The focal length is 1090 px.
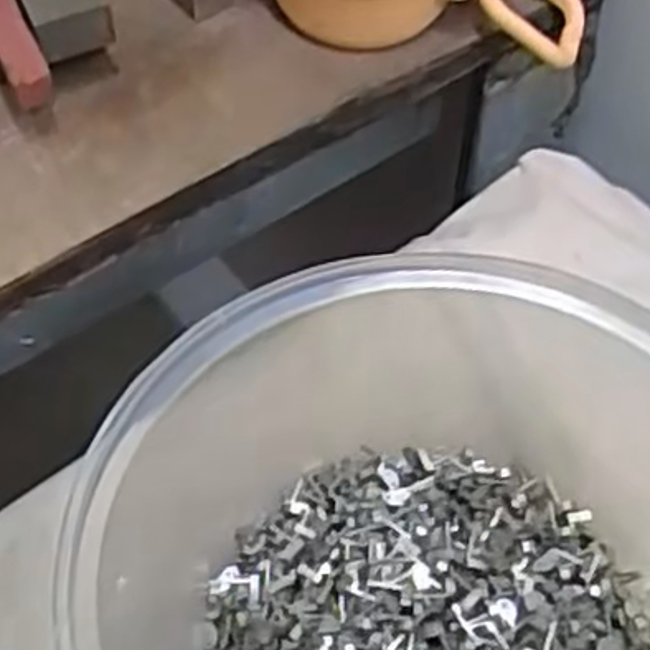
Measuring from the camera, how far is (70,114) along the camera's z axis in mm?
337

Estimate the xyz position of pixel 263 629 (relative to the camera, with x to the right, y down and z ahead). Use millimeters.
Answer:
(-15, 71, 256)

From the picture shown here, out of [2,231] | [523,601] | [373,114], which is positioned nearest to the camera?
[523,601]

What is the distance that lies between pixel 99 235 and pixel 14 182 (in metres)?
0.04

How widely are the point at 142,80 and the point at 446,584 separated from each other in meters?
0.19

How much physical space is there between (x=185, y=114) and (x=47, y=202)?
52 millimetres

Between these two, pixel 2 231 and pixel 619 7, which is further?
pixel 619 7

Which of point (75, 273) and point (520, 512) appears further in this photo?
point (75, 273)

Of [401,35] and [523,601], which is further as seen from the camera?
[401,35]

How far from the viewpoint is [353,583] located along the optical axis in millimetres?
251

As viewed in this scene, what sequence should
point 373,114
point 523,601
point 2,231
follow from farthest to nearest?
point 373,114 > point 2,231 > point 523,601

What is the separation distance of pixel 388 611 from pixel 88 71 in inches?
7.84

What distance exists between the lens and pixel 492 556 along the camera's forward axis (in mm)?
254

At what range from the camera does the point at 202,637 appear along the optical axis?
261mm

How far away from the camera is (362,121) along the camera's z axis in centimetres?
34.5

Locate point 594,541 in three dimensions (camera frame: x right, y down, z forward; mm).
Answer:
(63, 51, 262)

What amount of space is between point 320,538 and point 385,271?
0.07m

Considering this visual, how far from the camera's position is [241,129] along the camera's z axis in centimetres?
32.8

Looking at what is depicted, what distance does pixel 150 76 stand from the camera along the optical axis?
344 millimetres

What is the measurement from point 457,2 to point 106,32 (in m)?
0.11

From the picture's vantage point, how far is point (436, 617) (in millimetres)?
242

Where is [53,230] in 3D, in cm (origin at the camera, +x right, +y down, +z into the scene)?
(-7.7, -2.7, 30.3)

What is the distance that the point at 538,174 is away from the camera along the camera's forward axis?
357 mm
